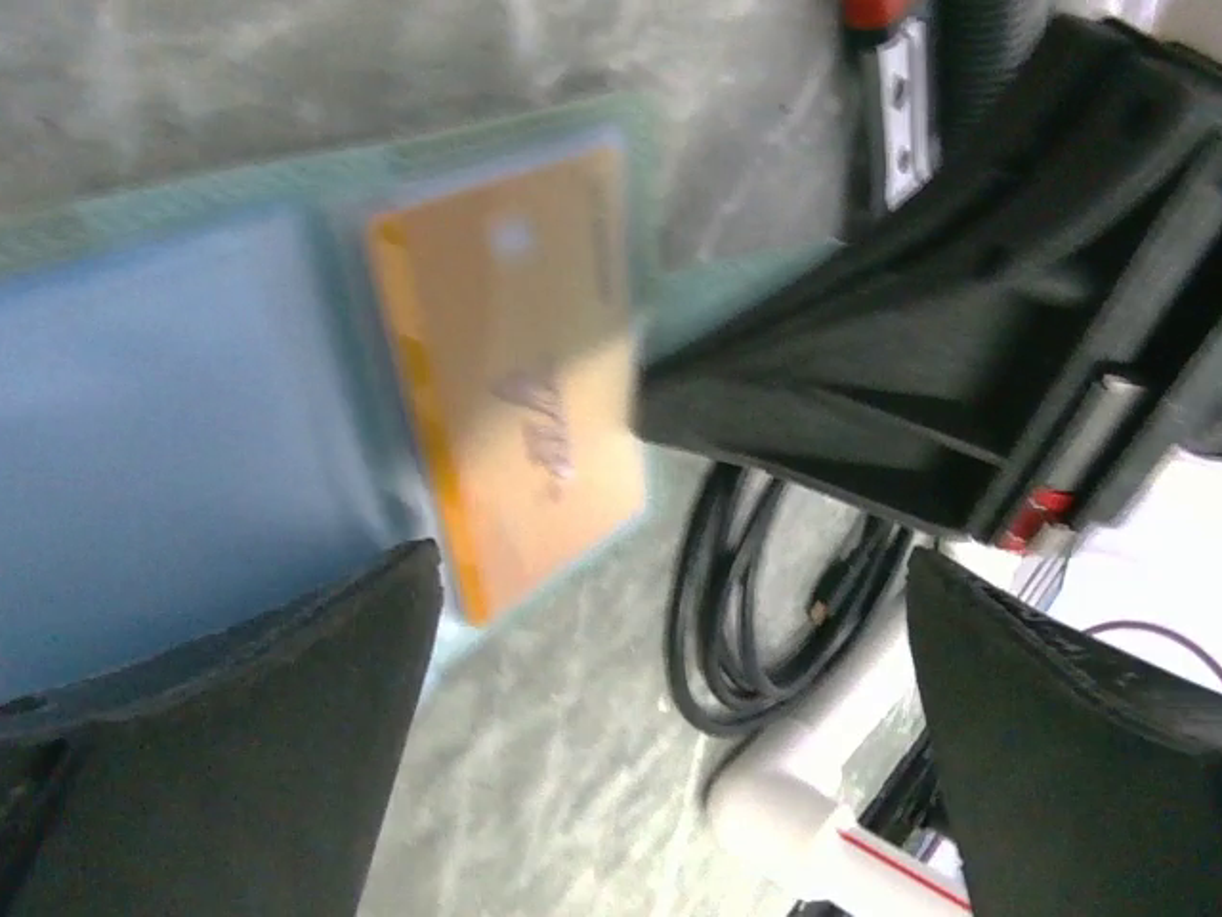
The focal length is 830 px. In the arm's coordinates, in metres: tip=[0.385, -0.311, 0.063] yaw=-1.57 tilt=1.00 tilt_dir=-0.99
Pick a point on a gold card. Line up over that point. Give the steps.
Gold card: at (499, 258)
Where the gripper would land: (532, 504)
Offset right in the picture ≈ -0.004 m
Offset up in the picture ≈ 0.051 m
Picture right, in the arm's axes = (cos(yaw), sin(yaw)) = (cos(-1.57), sin(-1.57)) = (0.001, -1.000)
Picture up, in the arm's axes = (-sin(yaw), cos(yaw)) = (1.000, 0.001)
Move = offset right × picture right + offset up × picture up = -0.004 × (0.001, -1.000) + 0.051 × (1.000, 0.001) = (0.051, 0.004) m
New position = tip + move = (0.385, -0.311) + (0.051, 0.004) = (0.436, -0.307) m
Distance to move = √(0.051² + 0.004²) = 0.051 m
Lined up to begin with (within 0.02 m)? 0.051 ≥ 0.02, so no
